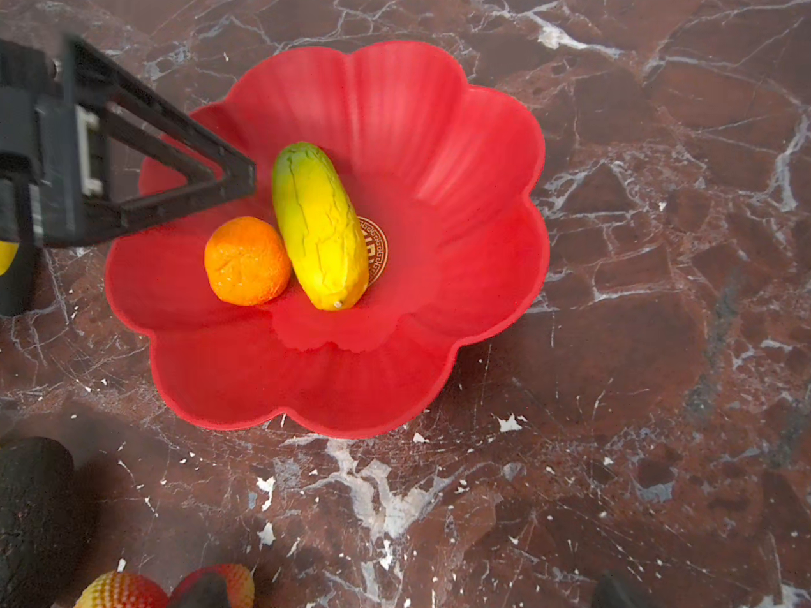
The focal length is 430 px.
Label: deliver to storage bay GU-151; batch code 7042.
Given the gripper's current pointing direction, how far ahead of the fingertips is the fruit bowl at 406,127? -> 266 mm
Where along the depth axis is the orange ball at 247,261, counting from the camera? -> 256 mm
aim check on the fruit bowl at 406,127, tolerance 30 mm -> No
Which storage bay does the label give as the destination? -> The label gives storage bay GU-151.
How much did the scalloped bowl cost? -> Can't tell from the photo.
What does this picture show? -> A red flower-shaped bowl holding an orange fruit and a long yellow-green one sits on a dark reddish-brown marbled surface, with a black gripper reaching in from the left.
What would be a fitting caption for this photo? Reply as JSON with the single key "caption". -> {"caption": "Two pieces of fruit in a red flower-shaped bowl on a marbled surface"}
